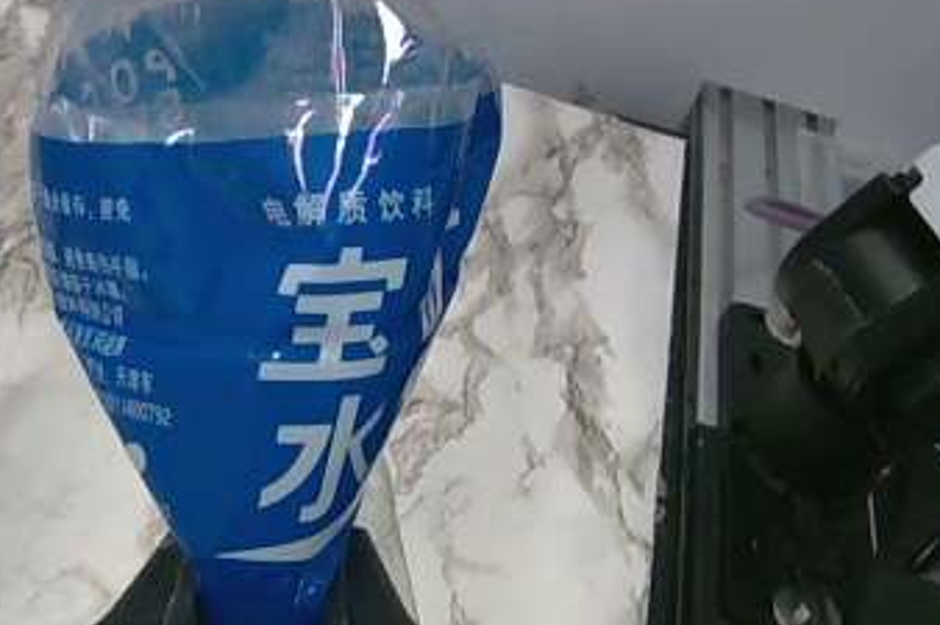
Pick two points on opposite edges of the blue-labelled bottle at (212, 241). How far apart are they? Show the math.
Real size ≈ 4.4 cm
Edges: (43, 241), (465, 241)
Size in pixels = 465 - 43 = 422 px
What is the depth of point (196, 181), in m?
0.101
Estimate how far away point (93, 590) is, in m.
0.422
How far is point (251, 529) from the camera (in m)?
0.111
